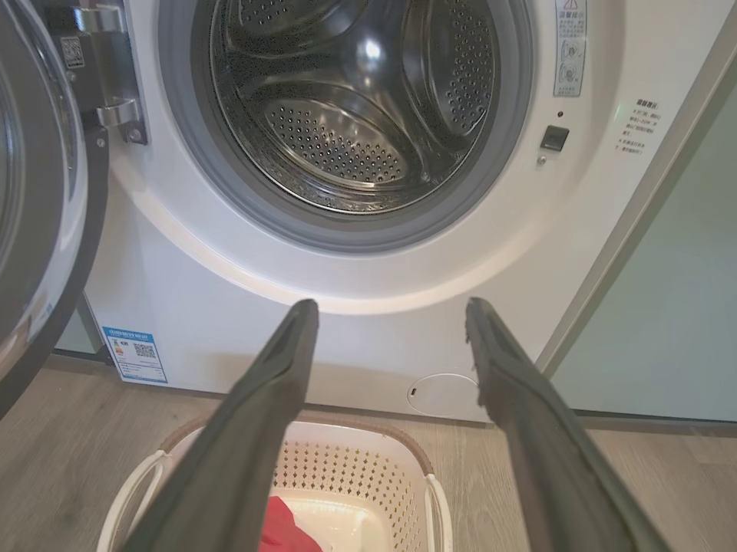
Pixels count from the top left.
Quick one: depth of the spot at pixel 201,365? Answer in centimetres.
I'd estimate 57.2 cm.
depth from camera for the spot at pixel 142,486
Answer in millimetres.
Maybe 383 mm.
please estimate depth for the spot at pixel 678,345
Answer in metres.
That's 0.495 m.
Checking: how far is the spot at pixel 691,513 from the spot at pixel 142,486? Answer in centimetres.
78.3 cm or so.
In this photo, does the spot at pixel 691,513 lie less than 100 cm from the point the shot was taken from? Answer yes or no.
yes
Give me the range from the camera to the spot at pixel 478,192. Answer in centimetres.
39.3 cm.
